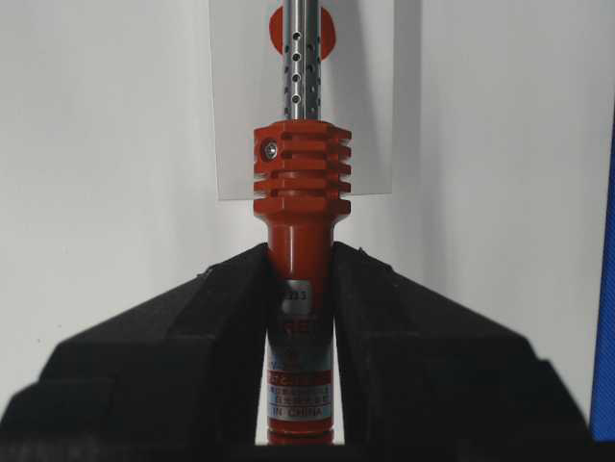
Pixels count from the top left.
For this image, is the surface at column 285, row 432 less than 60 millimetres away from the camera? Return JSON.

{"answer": false}

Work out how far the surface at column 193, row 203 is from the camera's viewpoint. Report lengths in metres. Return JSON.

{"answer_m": 0.218}

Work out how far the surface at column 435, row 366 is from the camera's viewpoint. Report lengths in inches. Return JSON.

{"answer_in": 2.9}

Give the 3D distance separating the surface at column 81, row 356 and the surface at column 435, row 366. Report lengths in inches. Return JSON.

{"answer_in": 1.7}

